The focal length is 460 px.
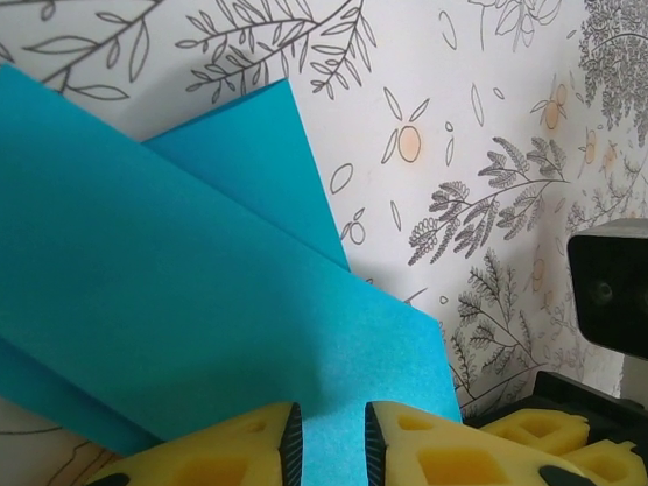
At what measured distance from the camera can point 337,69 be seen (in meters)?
0.097

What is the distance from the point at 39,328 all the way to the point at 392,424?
0.186ft

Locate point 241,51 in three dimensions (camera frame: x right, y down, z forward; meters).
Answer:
(-0.015, -0.034, 0.081)

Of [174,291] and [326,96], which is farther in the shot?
[326,96]

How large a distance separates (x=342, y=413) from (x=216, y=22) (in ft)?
0.268

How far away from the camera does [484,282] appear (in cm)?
15.3

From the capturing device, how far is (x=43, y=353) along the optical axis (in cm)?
6.2

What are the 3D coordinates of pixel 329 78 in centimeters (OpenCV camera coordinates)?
(0.1, -3.4, 9.6)

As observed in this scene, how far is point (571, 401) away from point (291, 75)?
0.502 feet

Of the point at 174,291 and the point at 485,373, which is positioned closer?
the point at 174,291

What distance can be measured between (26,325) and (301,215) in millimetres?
49

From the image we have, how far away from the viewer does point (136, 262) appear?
0.068m

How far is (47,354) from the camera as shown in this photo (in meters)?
0.062

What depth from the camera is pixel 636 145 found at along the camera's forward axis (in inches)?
10.10

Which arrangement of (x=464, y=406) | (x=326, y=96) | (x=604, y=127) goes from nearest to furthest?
1. (x=326, y=96)
2. (x=464, y=406)
3. (x=604, y=127)

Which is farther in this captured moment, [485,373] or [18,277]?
[485,373]

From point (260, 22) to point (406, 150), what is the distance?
0.162ft

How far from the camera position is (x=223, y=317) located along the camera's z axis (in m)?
0.078

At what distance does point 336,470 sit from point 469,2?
0.419 feet

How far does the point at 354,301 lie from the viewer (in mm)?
97

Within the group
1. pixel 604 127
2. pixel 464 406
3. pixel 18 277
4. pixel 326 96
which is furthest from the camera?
pixel 604 127

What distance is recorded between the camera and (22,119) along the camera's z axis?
2.29 inches

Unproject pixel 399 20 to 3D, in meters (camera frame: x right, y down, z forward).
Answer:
(0.018, -0.053, 0.109)
